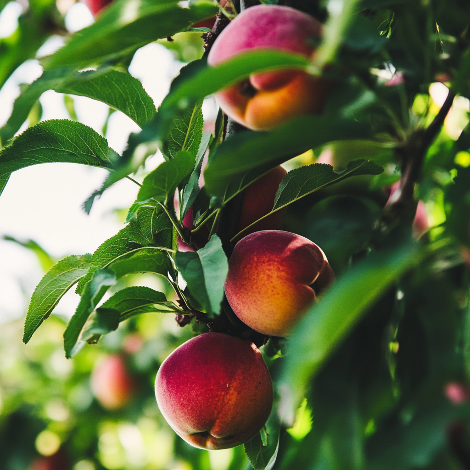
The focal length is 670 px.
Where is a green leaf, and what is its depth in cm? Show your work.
Location: (337, 319)
Edge pixels: (279, 411), (406, 244)
Apparent size = sqrt((406 - 279)^2 + (411 - 244)^2) = 210 px
Actual size: about 8.6 cm
Depth = focal length * actual size / apparent size = 670 * 8.6 / 210 = 27.4 cm
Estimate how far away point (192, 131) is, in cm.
44.8
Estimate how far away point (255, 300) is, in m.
0.424
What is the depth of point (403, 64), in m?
0.346
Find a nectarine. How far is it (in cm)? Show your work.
Location: (275, 85)
Edge pixels: (269, 5), (270, 128)
Apparent size = sqrt((270 - 269)^2 + (128 - 5)^2) = 123 px
Actual size: about 6.6 cm
Depth = focal length * actual size / apparent size = 670 * 6.6 / 123 = 36.0 cm
